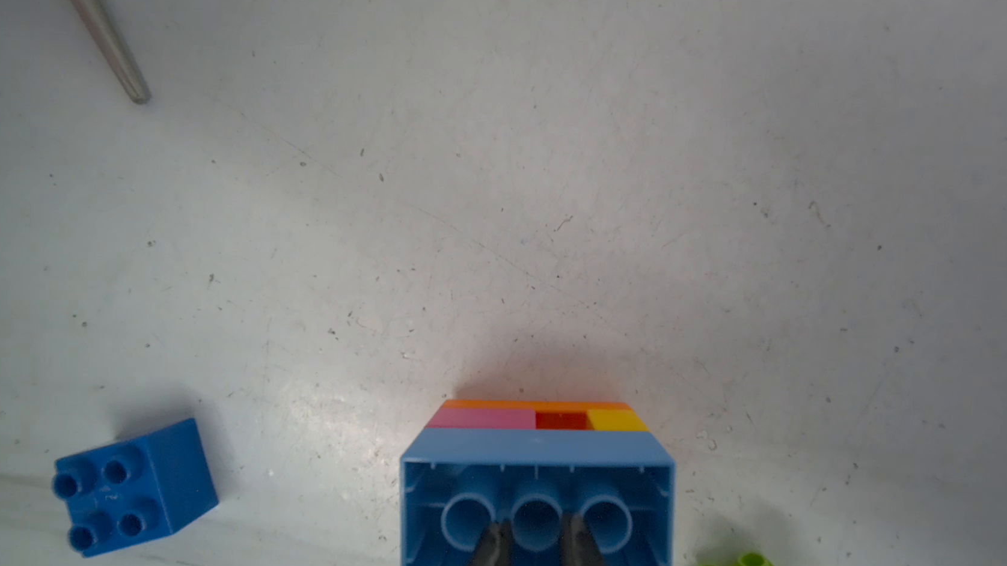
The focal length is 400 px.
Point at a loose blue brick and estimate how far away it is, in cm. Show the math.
Location: (135, 487)
Edges: (120, 442), (151, 540)
Span in pixels = √((151 - 120)² + (540 - 442)²) = 103 px
Actual span ≈ 3.0 cm
Depth = focal length · actual span / span in pixels = 400 · 3.0 / 103 = 11.7 cm
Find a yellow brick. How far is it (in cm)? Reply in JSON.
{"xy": [616, 420], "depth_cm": 12.5}
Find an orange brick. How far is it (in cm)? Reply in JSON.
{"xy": [535, 405], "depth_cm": 13.7}
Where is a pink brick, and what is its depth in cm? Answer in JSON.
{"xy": [481, 418], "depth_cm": 12.3}
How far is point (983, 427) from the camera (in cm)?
14.6
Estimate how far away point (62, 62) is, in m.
0.136
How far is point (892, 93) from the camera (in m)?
0.139
